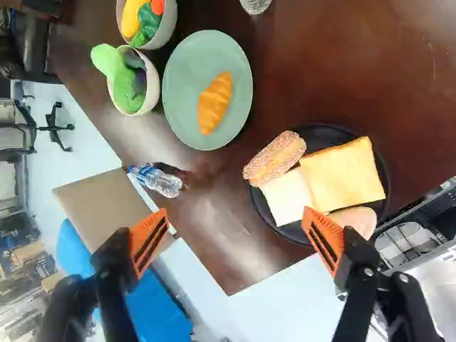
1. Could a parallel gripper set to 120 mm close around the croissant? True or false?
True.
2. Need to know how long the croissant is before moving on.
Around 137 mm.
